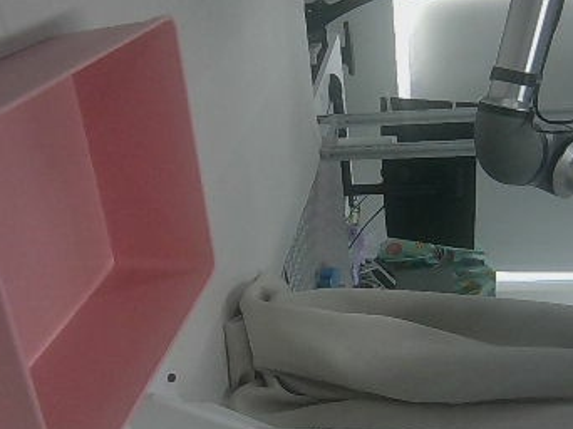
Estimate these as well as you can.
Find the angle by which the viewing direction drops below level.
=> 13 deg
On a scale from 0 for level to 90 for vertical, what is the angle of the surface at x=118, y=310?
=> 89 deg
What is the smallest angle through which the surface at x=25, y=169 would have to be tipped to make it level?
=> 0 deg
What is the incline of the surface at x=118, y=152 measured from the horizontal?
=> 89 deg
